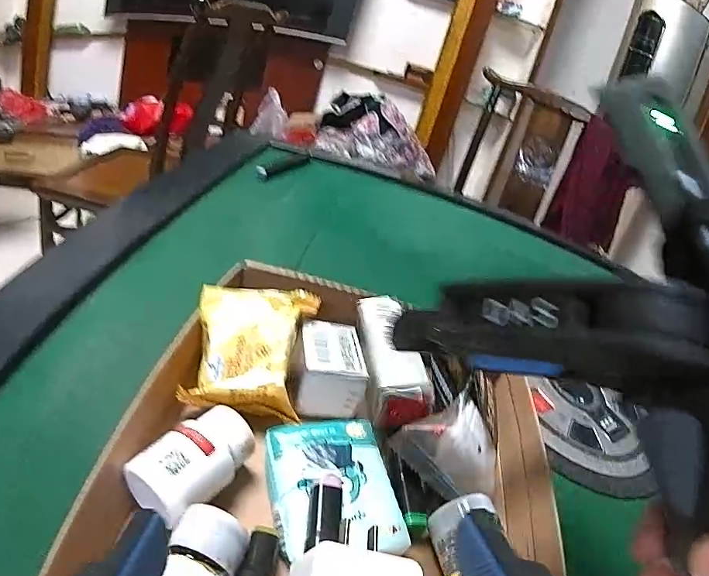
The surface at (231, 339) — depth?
~23.7 centimetres
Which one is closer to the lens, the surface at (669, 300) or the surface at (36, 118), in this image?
the surface at (669, 300)
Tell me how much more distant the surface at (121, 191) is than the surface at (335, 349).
~83.4 centimetres
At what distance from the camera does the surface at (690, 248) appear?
~11.3 centimetres
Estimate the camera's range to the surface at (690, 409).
~10.2 centimetres
